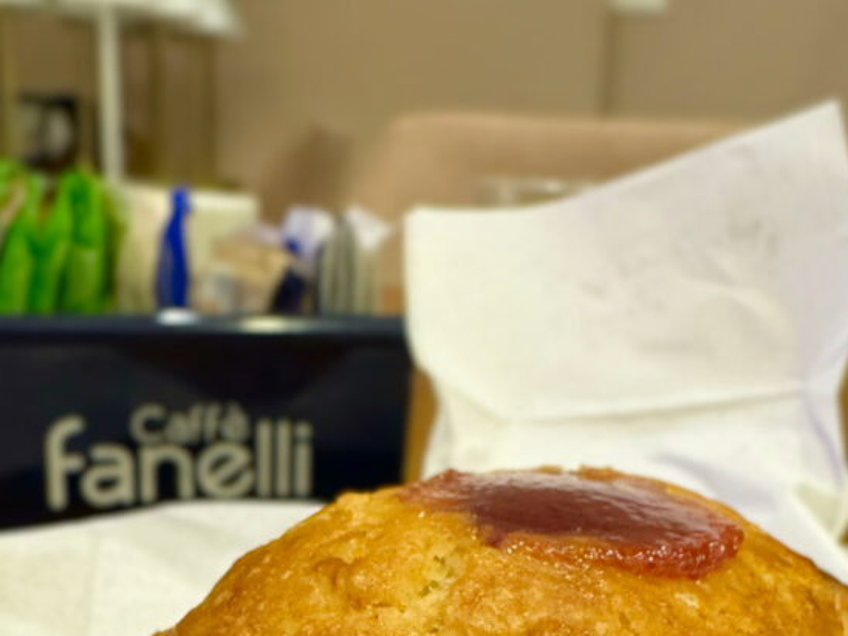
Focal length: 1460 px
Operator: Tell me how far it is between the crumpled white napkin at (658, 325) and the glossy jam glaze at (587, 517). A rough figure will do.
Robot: 10 cm
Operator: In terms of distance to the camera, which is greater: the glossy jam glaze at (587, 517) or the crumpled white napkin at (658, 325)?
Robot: the crumpled white napkin
